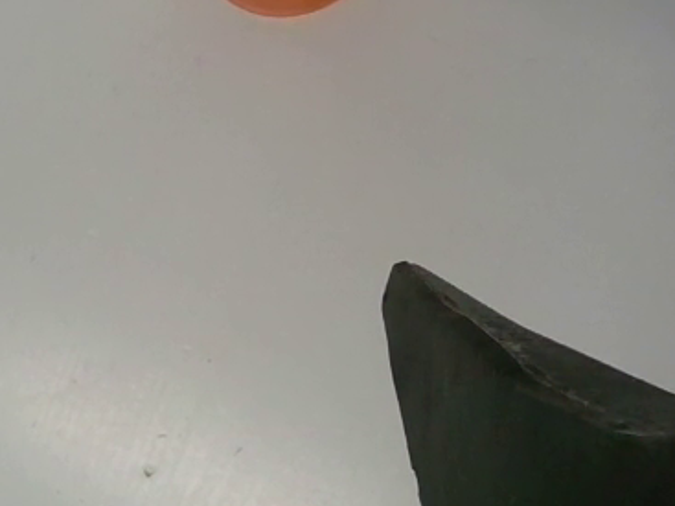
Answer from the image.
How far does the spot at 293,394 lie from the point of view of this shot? About 36.0 centimeters
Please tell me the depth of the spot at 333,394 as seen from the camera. About 35.8 centimeters
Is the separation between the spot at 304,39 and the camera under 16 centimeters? No
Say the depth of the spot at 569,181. About 33.9 centimeters
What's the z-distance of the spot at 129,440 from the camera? About 37.4 centimeters
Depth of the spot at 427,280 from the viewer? About 13.5 centimeters
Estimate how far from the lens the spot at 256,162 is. About 36.0 centimeters
